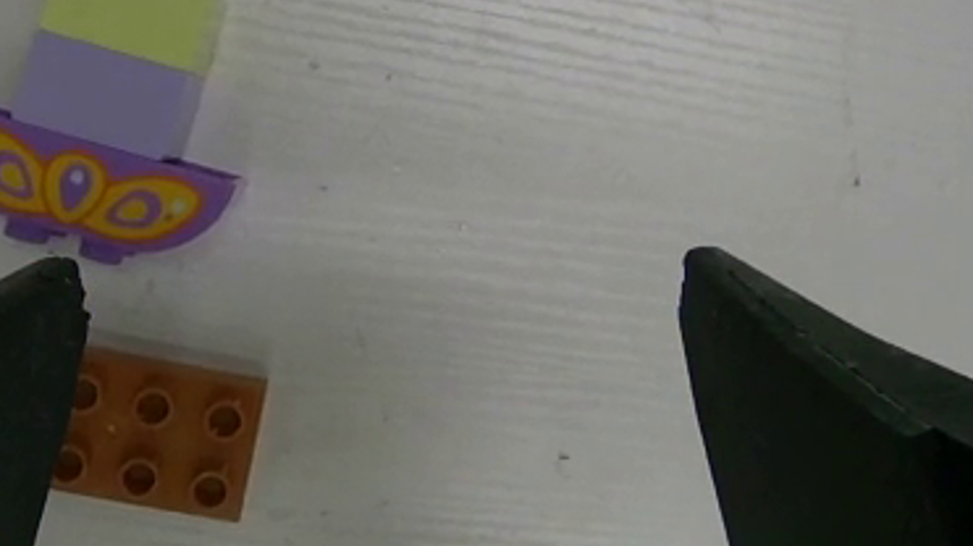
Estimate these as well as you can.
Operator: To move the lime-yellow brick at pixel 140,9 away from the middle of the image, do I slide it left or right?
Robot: Left
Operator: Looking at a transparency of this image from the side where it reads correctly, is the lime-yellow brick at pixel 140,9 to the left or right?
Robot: Left
